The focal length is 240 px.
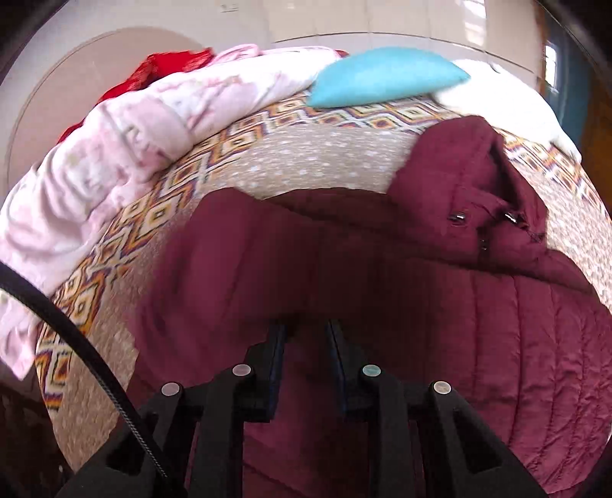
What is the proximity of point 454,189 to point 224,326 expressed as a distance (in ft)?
0.804

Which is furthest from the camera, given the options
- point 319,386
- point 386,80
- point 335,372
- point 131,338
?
point 386,80

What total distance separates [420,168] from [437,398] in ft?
0.778

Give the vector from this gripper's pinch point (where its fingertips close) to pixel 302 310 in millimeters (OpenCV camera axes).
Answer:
(-1, -9, 10)

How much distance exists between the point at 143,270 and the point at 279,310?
24.6 cm

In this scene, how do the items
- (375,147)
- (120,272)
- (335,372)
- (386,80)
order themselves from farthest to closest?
(386,80) > (375,147) > (120,272) > (335,372)

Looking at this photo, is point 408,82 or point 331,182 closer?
point 331,182

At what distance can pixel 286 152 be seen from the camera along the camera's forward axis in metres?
0.380

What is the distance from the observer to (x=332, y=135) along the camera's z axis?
392mm

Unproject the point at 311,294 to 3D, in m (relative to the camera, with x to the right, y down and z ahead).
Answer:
(0.005, 0.019, 0.145)

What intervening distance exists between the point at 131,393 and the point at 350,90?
0.665 meters

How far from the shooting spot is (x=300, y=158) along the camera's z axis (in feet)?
1.178

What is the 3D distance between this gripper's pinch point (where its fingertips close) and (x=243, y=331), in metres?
0.039

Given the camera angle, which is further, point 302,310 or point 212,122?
point 212,122

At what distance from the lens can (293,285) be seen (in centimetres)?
14.9

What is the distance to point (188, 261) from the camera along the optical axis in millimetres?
178

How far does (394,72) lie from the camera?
389 millimetres

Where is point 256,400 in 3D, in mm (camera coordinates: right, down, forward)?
(-16, 46, 69)

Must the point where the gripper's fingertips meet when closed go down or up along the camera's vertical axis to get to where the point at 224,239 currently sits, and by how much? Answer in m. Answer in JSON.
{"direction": "up", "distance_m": 0.056}

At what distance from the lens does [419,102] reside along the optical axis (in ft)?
1.618

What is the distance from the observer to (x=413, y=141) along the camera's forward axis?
0.347m

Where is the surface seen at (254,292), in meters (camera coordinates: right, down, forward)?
(-0.030, 0.018, 0.149)

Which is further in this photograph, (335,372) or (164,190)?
(164,190)

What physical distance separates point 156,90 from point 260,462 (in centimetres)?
67.7

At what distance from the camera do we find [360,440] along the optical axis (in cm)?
9.7

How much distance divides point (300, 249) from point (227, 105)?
1.818ft

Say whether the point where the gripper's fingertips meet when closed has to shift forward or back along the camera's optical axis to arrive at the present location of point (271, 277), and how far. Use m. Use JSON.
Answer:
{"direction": "forward", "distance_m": 0.024}
